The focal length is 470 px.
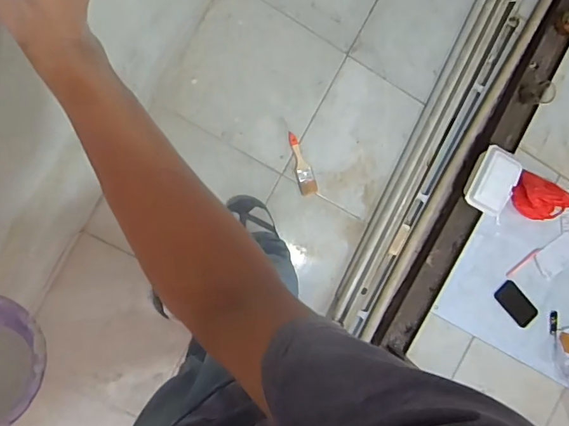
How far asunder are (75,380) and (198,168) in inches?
26.55

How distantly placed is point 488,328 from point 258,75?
107.7 cm

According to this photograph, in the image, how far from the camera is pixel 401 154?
1.422 metres

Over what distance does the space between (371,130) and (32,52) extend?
1.178 meters

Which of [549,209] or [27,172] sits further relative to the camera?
[549,209]

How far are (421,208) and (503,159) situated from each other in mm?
267

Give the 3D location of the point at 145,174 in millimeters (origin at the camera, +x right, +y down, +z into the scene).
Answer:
(-106, -29, 363)

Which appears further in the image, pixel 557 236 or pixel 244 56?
pixel 557 236

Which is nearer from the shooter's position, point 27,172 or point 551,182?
point 27,172

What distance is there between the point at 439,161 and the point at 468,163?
9.9 cm

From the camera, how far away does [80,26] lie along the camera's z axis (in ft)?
1.096

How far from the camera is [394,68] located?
4.632ft

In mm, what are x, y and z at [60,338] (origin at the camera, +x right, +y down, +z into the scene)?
(-600, 337, 1270)

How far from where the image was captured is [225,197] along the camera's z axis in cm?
135.4

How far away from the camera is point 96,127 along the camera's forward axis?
356mm

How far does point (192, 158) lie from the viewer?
4.351 feet

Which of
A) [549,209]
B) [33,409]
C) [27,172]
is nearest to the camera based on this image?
[27,172]

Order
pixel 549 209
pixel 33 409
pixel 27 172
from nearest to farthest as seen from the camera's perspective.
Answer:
pixel 27 172 < pixel 33 409 < pixel 549 209

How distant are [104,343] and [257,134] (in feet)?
2.367

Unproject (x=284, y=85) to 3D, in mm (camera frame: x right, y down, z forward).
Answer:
(1, -369, 1365)

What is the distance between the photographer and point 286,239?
1.399 m

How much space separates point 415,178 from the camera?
1.424 meters

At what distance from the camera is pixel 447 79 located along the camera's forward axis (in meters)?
1.424
